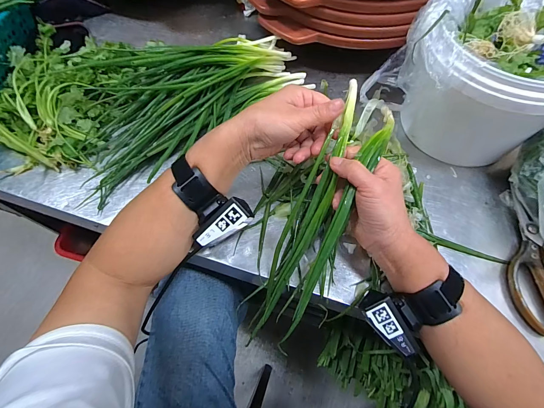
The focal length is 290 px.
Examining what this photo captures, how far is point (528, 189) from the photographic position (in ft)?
1.211

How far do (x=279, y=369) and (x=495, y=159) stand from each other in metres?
0.933

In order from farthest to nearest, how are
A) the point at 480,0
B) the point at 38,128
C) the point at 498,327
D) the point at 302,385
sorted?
the point at 302,385, the point at 38,128, the point at 480,0, the point at 498,327

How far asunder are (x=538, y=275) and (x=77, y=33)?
78.1 centimetres

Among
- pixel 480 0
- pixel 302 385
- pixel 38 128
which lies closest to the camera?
pixel 480 0

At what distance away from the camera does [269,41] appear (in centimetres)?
48.4

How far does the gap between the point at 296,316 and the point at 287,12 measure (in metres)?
0.449

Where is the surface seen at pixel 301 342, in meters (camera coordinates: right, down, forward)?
(0.108, 0.505, 1.046)

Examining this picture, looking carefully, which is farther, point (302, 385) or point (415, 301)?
point (302, 385)

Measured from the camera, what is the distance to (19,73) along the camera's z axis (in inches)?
16.26

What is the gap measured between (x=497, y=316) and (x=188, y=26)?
0.662 m

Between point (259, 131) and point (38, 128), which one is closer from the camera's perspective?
point (259, 131)

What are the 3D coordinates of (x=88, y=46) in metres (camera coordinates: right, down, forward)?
(-0.301, -0.258, 0.470)

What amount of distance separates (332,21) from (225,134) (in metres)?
0.286

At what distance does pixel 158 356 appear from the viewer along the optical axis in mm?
423

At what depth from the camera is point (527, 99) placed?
0.977 feet

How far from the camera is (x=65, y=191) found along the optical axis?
400 millimetres

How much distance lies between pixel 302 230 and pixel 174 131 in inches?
9.63

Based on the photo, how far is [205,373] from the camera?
430 millimetres

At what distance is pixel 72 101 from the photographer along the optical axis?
0.405 meters

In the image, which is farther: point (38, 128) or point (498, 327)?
point (38, 128)

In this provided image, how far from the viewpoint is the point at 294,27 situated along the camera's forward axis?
46.3 cm

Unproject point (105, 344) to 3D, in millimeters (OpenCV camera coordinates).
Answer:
(-145, 122, 249)
